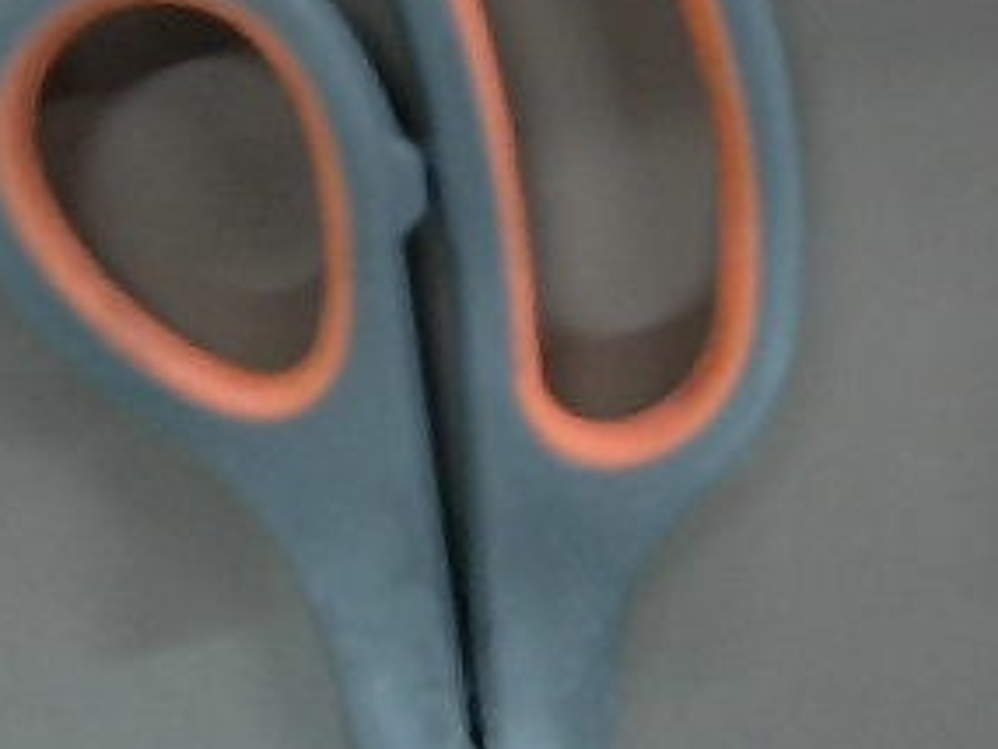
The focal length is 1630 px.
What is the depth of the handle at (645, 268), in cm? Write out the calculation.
True size ≈ 3.5 cm
Opposite edges: (457, 293), (801, 249)
Apparent size = √((801 − 457)² + (293 − 249)²) = 347 px
Distance from the camera = focal length × true size ÷ apparent size = 1630 × 3.5 ÷ 347 = 16.4 cm
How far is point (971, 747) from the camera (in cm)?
17.3
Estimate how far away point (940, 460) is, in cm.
16.8
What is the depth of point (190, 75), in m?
0.158
